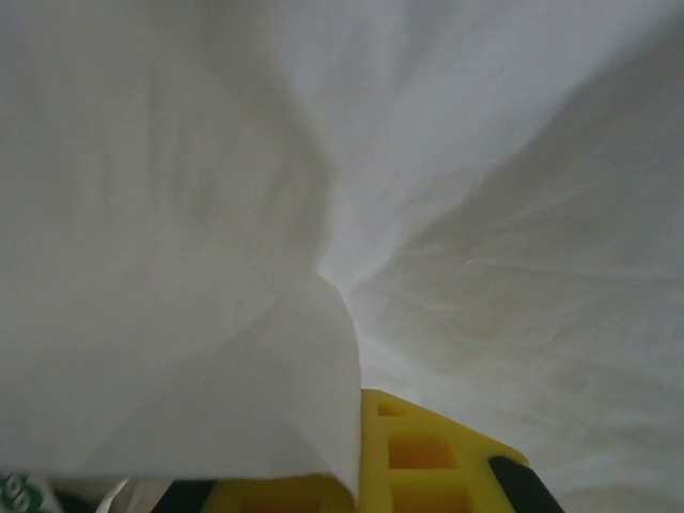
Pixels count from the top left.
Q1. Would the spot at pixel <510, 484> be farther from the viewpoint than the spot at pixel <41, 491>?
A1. no

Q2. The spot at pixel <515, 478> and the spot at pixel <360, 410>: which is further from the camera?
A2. the spot at pixel <360, 410>

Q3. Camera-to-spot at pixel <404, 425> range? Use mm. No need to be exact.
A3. 73mm

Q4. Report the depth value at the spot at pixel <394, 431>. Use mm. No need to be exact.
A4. 71mm

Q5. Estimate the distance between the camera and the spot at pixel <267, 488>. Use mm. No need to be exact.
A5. 58mm

